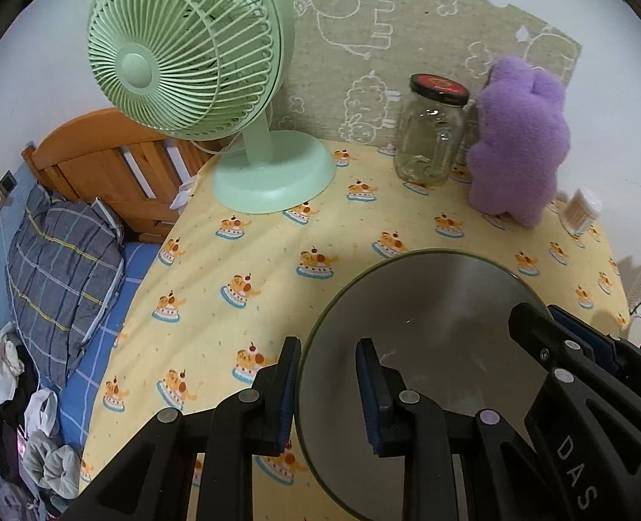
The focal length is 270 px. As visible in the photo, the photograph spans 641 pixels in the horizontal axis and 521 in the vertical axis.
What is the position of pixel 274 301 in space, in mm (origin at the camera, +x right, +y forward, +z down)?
(-44, 253, 39)

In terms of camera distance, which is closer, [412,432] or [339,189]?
[412,432]

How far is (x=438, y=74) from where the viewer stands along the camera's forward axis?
10.79 inches

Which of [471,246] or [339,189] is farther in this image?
[339,189]

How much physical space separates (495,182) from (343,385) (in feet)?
0.99

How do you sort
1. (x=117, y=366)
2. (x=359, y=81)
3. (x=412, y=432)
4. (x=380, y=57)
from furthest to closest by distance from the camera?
(x=359, y=81) > (x=380, y=57) > (x=117, y=366) > (x=412, y=432)

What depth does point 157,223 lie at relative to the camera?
726 millimetres

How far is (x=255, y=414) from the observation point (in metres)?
0.07

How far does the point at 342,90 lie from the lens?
0.34 meters

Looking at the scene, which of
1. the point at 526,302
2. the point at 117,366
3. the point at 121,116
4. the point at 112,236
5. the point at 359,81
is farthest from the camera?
the point at 112,236

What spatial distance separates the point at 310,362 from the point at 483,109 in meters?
0.34

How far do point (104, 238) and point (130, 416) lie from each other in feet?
2.17

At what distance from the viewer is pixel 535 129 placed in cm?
21.1

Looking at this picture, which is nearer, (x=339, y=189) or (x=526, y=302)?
(x=526, y=302)

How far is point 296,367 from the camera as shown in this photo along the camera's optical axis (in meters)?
0.10

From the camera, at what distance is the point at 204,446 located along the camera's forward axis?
61 mm

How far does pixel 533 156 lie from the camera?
227 mm

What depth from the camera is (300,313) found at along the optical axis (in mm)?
245

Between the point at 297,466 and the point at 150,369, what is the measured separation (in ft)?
0.55

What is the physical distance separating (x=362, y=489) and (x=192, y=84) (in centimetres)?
25.7

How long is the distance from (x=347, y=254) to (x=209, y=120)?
7.37 inches

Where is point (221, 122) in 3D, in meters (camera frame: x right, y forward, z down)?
(-0.086, 0.202, -0.120)

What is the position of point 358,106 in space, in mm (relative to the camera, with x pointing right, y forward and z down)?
(55, 352, -229)
